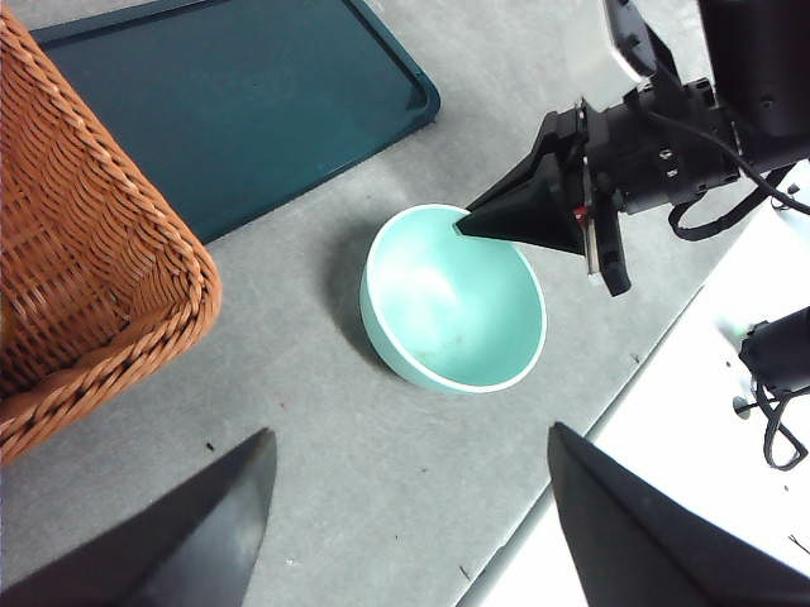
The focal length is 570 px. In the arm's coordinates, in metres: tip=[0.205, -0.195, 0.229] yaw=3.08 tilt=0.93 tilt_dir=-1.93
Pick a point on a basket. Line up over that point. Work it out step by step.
Basket: pixel (76, 252)
Where the gripper would land: (270, 551)
Gap right in the picture ~ -0.119 m
Gap up in the picture ~ 0.136 m
Picture right, in the arm's axes = (cos(yaw), sin(yaw)) = (cos(3.08), sin(3.08)) = (-0.998, 0.062)
Picture up, in the arm's axes = (-sin(yaw), cos(yaw)) = (-0.062, -0.998)
Move = gap right * picture right + gap up * picture up = -0.119 * (-0.998, 0.062) + 0.136 * (-0.062, -0.998) = (0.110, -0.143) m
Goal = tip + move = (0.205, -0.195) + (0.110, -0.143) = (0.315, -0.338) m
Length of the move = sqrt(0.110**2 + (-0.143)**2) = 0.180 m
Lined up to begin with (within 0.02 m)? 0.180 >= 0.02, so no
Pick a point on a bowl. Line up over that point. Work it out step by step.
Bowl: pixel (453, 297)
Where the gripper would land: (270, 551)
Gap right in the picture ~ 0.102 m
Gap up in the picture ~ 0.162 m
Picture right, in the arm's axes = (cos(yaw), sin(yaw)) = (cos(3.08), sin(3.08)) = (-0.998, 0.062)
Picture up, in the arm's axes = (-sin(yaw), cos(yaw)) = (-0.062, -0.998)
Move = gap right * picture right + gap up * picture up = 0.102 * (-0.998, 0.062) + 0.162 * (-0.062, -0.998) = (-0.112, -0.155) m
Goal = tip + move = (0.205, -0.195) + (-0.112, -0.155) = (0.093, -0.350) m
Length of the move = sqrt((-0.112)**2 + (-0.155)**2) = 0.191 m
Lined up to begin with (within 0.02 m)? 0.191 >= 0.02, so no
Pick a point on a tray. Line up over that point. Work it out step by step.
Tray: pixel (228, 103)
Where the gripper would land: (270, 551)
Gap right in the picture ~ -0.063 m
Gap up in the picture ~ 0.270 m
Picture right, in the arm's axes = (cos(yaw), sin(yaw)) = (cos(3.08), sin(3.08)) = (-0.998, 0.062)
Picture up, in the arm's axes = (-sin(yaw), cos(yaw)) = (-0.062, -0.998)
Move = gap right * picture right + gap up * picture up = -0.063 * (-0.998, 0.062) + 0.270 * (-0.062, -0.998) = (0.046, -0.273) m
Goal = tip + move = (0.205, -0.195) + (0.046, -0.273) = (0.251, -0.468) m
Length of the move = sqrt(0.046**2 + (-0.273)**2) = 0.277 m
Lined up to begin with (within 0.02 m)? 0.277 >= 0.02, so no
